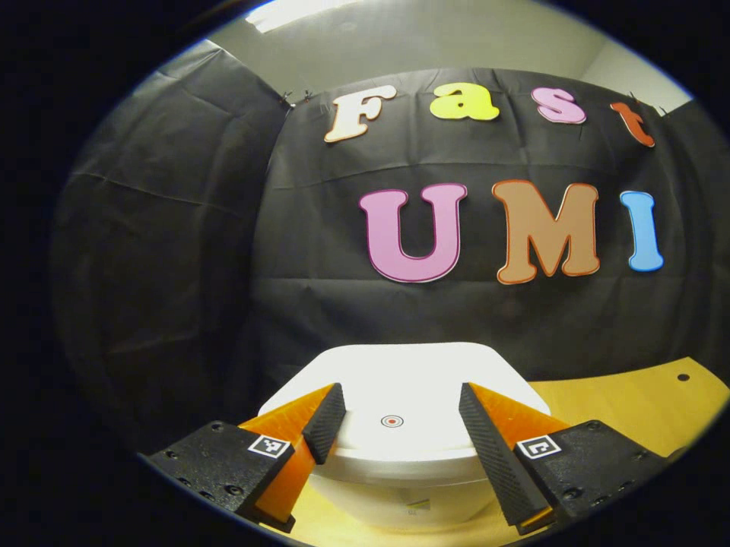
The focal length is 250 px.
**Question:** Camera-to-pixel x=363, y=318 range?
**Answer:** 67.3 centimetres

**Question:** I need the actual distance from pixel x=376, y=268 to pixel x=461, y=231, not the on-screen one.
**Answer:** 25.0 centimetres

**Question:** Relative to the camera, is pixel x=516, y=145 farther off than pixel x=557, y=434? Yes or no?
**Answer:** Yes

